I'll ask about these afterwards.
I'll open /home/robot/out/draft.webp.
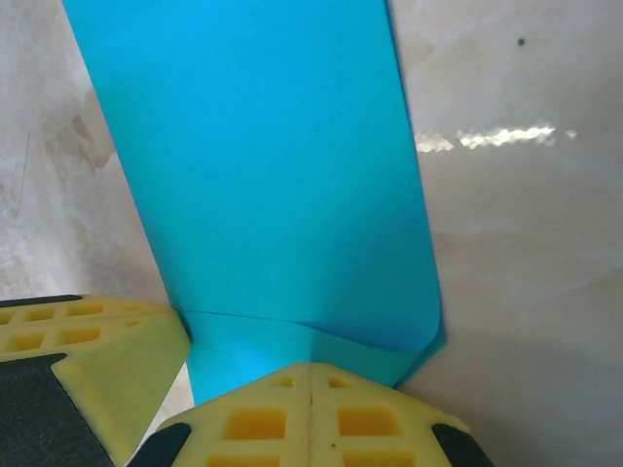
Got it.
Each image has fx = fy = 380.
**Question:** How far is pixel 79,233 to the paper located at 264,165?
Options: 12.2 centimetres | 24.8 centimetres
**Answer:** 12.2 centimetres

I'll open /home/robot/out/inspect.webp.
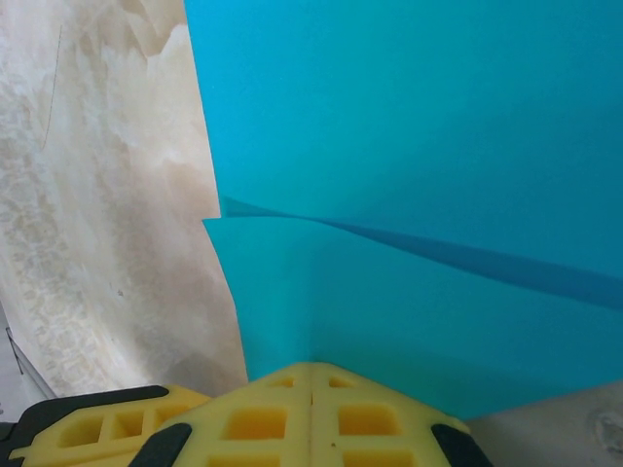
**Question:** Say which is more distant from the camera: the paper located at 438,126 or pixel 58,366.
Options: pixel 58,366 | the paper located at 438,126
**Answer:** pixel 58,366

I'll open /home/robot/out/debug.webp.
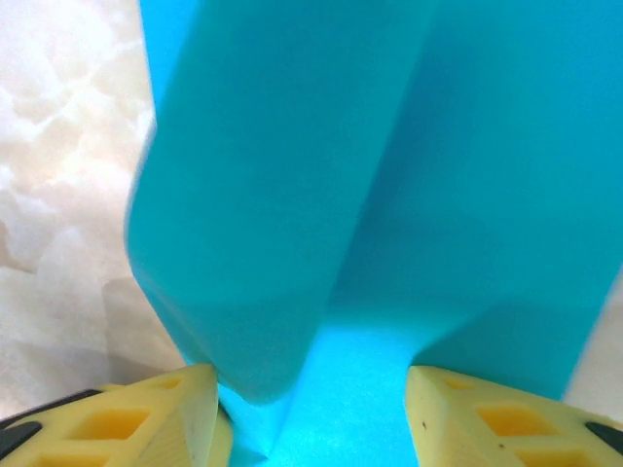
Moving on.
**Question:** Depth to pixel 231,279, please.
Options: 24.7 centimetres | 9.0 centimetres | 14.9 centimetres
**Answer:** 9.0 centimetres

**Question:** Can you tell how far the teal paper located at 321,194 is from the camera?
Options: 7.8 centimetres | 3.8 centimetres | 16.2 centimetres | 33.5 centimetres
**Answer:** 7.8 centimetres

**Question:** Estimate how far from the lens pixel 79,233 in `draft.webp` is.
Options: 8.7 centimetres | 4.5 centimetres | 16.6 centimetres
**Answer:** 16.6 centimetres

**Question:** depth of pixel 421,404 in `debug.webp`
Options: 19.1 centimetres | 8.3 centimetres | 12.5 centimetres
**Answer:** 8.3 centimetres

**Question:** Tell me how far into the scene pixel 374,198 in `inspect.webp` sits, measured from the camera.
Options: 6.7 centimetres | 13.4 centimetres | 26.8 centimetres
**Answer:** 6.7 centimetres

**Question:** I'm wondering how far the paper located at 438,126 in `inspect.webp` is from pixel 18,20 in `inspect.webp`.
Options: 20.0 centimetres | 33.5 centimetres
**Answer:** 20.0 centimetres

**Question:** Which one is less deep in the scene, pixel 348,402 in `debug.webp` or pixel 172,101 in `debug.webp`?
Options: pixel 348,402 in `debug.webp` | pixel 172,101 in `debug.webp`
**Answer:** pixel 172,101 in `debug.webp`

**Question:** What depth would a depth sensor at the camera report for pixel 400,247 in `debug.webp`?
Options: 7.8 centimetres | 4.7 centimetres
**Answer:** 7.8 centimetres

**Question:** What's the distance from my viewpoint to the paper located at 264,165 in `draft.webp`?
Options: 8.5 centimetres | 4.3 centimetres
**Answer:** 8.5 centimetres

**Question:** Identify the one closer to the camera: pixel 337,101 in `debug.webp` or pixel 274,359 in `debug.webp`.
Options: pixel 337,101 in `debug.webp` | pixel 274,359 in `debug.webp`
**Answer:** pixel 337,101 in `debug.webp`

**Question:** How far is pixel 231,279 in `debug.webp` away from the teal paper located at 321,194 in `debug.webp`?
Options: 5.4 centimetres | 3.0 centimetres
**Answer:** 3.0 centimetres

